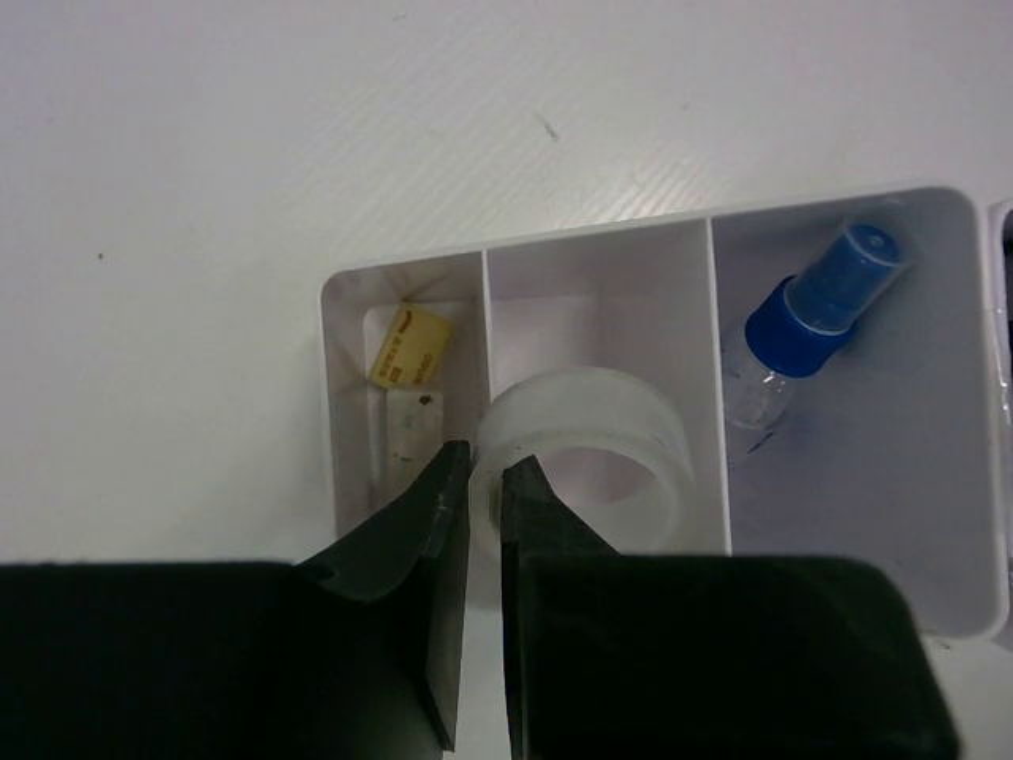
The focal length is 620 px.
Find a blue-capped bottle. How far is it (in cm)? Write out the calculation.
Position in the image: (808, 317)
Edge pixels: (759, 308), (825, 361)
Span in the image = √((825 − 759)² + (361 − 308)²) = 85 px
Physical span ≈ 2.1 cm
Distance from the camera = focal length × physical span / span in the image = 620 × 2.1 / 85 = 15.3 cm
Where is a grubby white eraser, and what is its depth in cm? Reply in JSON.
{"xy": [413, 410], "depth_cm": 21.9}
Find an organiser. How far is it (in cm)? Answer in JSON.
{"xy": [884, 471], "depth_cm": 14.8}
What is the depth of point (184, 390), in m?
0.235
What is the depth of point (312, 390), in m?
0.239
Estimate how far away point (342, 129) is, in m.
0.239
